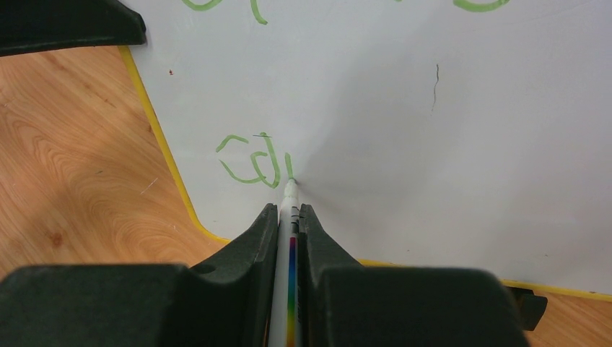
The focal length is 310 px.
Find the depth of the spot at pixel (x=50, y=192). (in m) 0.324 metres
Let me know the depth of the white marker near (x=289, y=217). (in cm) 13.5 centimetres
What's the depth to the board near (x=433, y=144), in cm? 15.4 centimetres
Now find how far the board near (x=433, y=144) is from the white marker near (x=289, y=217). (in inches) 3.2 inches
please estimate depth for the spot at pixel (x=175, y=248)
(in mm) 281 millimetres
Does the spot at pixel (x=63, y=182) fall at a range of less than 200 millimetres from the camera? No
